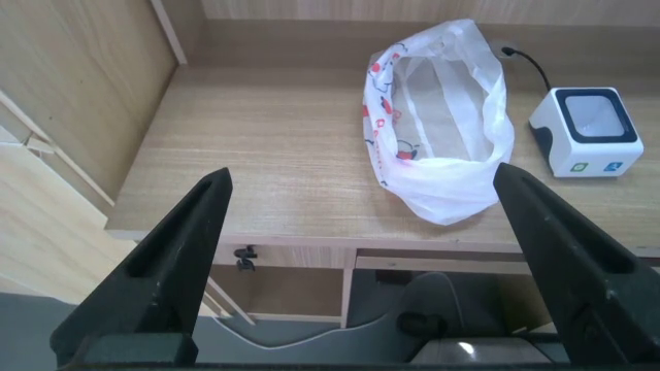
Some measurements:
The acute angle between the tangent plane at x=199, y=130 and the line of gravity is 90°.
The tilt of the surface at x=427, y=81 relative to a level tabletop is 4°.
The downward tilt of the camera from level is 56°.
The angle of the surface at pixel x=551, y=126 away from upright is 1°.
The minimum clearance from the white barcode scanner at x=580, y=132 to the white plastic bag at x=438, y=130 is 40 mm.
